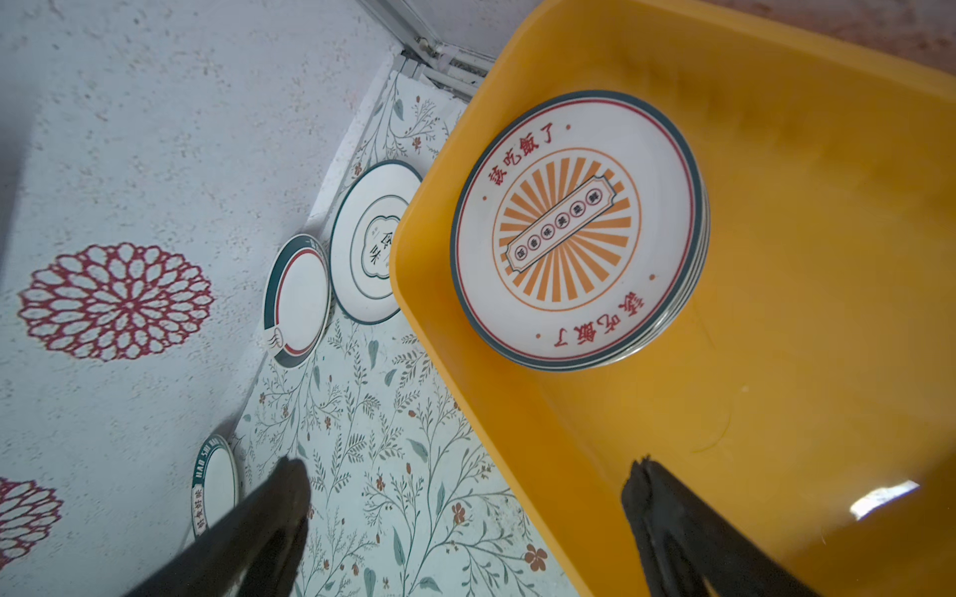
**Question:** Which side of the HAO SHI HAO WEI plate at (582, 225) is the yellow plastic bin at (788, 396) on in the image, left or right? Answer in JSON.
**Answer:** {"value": "right"}

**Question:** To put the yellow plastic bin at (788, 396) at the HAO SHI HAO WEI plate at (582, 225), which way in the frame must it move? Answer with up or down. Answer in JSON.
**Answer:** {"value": "up"}

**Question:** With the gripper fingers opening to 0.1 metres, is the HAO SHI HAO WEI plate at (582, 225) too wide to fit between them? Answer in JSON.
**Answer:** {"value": true}

